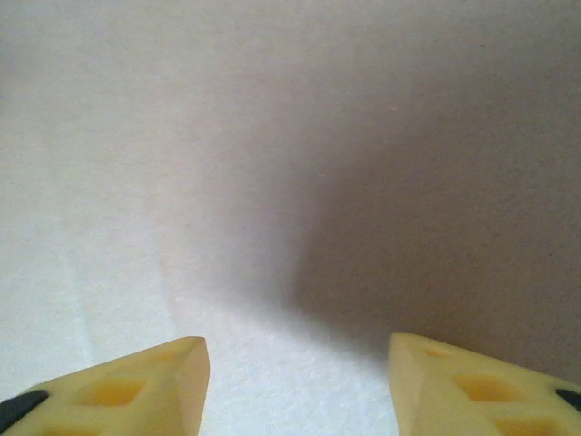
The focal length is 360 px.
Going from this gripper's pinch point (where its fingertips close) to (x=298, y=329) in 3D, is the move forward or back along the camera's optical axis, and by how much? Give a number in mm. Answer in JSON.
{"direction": "forward", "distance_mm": 22}

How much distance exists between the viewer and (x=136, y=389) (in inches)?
2.77

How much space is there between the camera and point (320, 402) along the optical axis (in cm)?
11.3

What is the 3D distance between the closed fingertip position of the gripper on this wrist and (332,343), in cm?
2.1

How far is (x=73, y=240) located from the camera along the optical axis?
6.18 inches

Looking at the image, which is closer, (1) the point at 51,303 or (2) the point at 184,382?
(2) the point at 184,382

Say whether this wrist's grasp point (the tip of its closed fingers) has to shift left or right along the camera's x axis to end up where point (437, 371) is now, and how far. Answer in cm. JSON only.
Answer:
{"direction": "right", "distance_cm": 2.6}

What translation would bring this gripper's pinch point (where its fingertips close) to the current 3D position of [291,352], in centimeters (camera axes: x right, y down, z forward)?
(-0.2, 0.8, 2.4)

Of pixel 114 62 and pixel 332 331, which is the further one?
pixel 114 62

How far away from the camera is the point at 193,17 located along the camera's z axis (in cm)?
12.1

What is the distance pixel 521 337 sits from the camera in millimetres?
89

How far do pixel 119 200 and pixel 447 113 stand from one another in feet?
0.400

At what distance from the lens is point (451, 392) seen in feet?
0.204

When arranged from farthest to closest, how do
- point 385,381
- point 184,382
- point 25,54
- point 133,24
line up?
point 25,54 > point 133,24 > point 385,381 > point 184,382

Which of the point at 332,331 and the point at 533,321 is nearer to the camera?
the point at 533,321

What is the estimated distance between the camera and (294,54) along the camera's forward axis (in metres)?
0.108

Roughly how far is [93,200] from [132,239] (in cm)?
2.7

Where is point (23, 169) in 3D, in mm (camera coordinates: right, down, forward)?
(-126, -25, 167)

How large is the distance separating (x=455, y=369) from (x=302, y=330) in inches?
2.07

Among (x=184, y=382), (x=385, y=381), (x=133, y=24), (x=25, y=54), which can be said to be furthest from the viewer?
(x=25, y=54)

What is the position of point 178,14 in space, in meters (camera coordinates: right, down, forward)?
(-0.039, -0.072, 0.123)

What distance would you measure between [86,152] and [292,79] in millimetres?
96

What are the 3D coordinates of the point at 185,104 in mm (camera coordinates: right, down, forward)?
(-37, -41, 126)

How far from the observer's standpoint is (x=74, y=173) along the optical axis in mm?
153

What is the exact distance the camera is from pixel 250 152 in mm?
117

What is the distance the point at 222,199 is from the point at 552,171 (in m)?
0.094

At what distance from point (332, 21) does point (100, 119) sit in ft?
0.326
